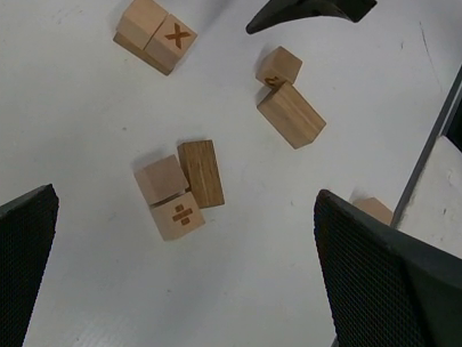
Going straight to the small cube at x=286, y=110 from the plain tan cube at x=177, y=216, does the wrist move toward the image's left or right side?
right
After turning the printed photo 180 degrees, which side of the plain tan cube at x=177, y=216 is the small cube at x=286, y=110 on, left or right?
left
